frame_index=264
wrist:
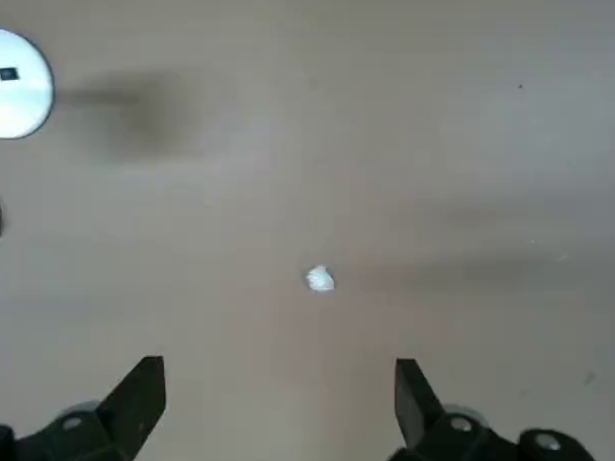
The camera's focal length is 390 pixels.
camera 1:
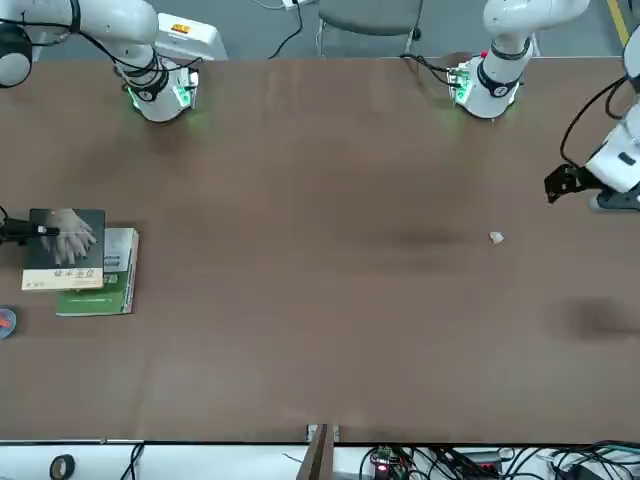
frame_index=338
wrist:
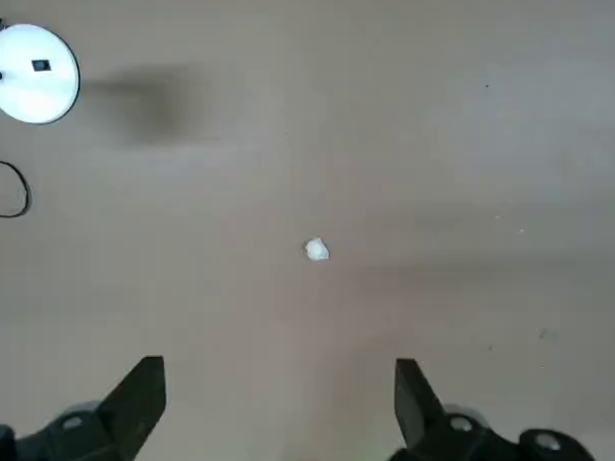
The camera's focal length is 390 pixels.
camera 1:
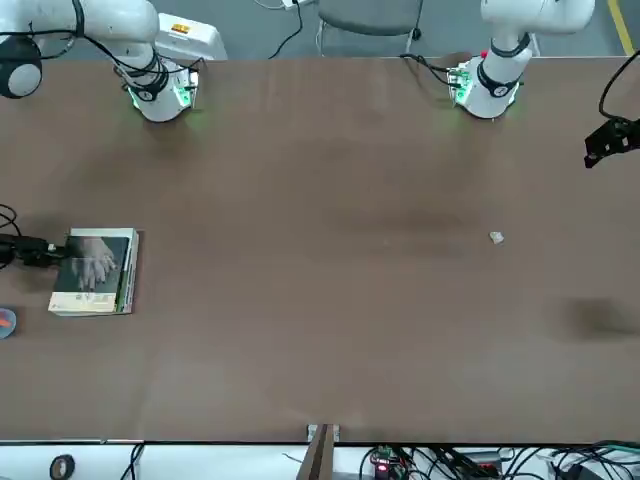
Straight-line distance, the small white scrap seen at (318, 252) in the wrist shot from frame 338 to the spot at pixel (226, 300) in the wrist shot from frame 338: 0.170 m.
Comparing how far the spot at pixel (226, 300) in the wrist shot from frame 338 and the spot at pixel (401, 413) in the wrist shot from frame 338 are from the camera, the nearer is the spot at pixel (401, 413) in the wrist shot from frame 338.
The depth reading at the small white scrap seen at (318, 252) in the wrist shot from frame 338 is 0.603 m.
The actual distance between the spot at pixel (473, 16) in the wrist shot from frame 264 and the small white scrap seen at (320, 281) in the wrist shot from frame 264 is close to 0.373 m.
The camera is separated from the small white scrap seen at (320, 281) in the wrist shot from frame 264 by 0.521 m.
